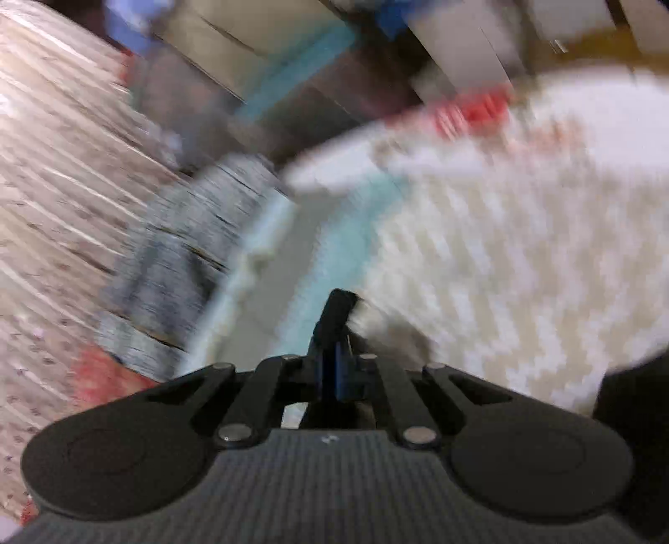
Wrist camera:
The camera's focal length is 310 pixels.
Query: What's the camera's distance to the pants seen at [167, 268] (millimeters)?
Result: approximately 568 millimeters
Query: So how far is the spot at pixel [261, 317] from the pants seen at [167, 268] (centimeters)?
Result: approximately 29.0 centimeters
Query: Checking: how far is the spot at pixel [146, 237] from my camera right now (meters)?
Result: approximately 0.634 meters
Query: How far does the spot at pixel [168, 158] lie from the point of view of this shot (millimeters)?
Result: approximately 1054 millimeters
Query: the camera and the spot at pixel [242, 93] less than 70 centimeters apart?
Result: yes
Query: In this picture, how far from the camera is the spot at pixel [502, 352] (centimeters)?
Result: approximately 16.3 centimeters
